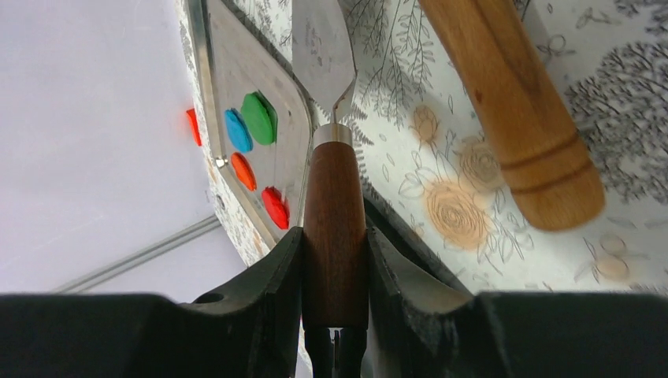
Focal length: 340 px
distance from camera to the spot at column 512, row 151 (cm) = 12.2
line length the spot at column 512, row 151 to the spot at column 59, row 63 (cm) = 58.0
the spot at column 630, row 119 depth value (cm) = 11.4
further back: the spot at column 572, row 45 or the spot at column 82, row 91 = spot at column 82, row 91
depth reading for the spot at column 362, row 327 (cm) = 11.0
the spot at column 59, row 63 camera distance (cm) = 46.0
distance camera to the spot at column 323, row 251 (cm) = 12.2
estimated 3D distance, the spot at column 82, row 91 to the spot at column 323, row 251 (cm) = 56.6
